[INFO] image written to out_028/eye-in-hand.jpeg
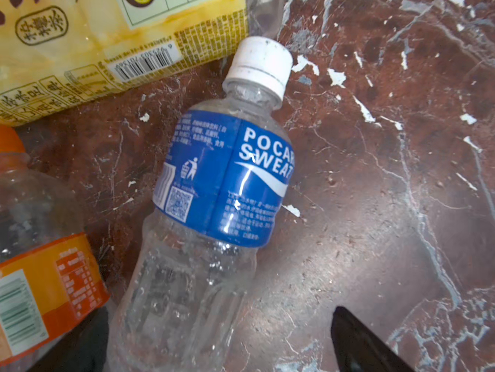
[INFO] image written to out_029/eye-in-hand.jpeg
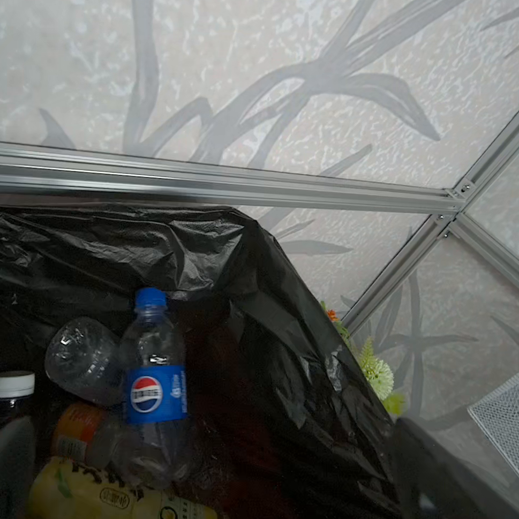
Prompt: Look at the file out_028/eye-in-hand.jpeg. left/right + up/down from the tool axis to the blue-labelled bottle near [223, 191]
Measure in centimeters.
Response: right: 0.3 centimeters and up: 3.8 centimeters

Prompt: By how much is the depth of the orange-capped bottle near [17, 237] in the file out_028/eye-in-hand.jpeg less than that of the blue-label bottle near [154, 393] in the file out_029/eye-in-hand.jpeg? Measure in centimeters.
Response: 22.4 centimeters

